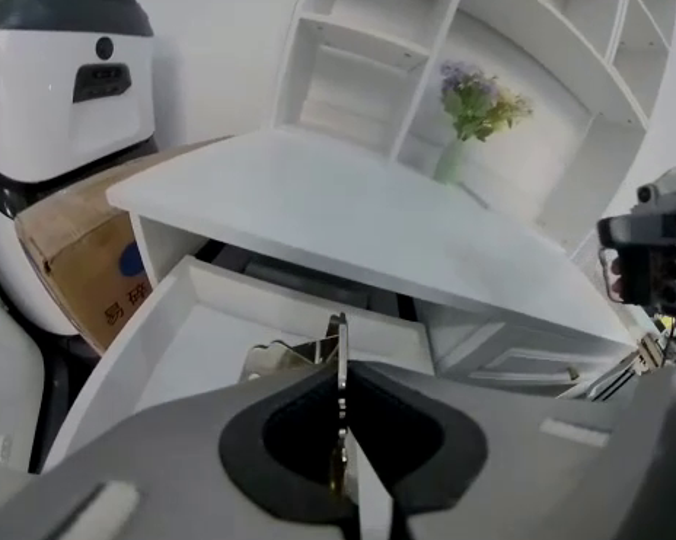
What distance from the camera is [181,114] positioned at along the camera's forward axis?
0.581 meters

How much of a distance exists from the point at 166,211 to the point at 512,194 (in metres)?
0.960

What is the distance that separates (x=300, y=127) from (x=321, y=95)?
159 mm

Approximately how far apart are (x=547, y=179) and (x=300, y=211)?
95.4cm

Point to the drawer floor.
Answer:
(178, 339)

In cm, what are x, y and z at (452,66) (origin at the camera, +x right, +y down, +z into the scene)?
(24.6, -44.1, 33.1)

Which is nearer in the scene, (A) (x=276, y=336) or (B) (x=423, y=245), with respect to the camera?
(B) (x=423, y=245)

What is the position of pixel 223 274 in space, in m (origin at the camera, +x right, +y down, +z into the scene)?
(-0.150, 0.007, 0.272)

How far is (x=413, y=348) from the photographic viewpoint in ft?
0.989

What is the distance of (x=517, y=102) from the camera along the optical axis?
379 millimetres

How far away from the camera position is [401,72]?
18.50 inches

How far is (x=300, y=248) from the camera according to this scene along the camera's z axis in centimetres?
16.5

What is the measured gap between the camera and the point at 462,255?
0.243m

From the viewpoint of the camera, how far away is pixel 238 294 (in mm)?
286

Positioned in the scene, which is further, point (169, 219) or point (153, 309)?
point (153, 309)

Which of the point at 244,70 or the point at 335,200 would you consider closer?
the point at 335,200

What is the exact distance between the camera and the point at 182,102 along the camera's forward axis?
0.556 m

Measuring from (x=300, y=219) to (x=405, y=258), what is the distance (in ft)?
0.340
